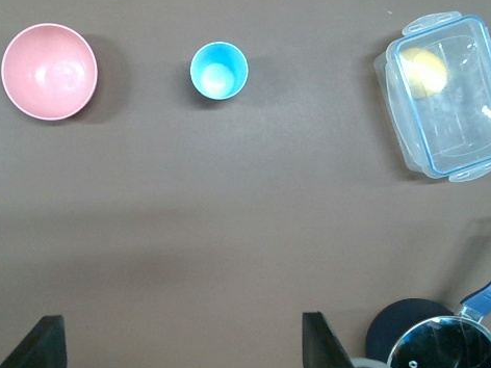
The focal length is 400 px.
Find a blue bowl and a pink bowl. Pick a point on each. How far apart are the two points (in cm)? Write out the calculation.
Blue bowl: at (220, 67), depth ≈ 60.3 cm
Pink bowl: at (48, 66), depth ≈ 59.7 cm
Gap in the image plane ≈ 25.6 cm
Depth gap = 60.3 - 59.7 = 0.6 cm
Total distance = √(gap in the image plane² + depth gap²) = √(25.6² + 0.6²) = 25.6 cm
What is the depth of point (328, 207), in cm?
62.8
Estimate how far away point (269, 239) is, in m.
0.630
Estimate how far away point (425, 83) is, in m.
0.573
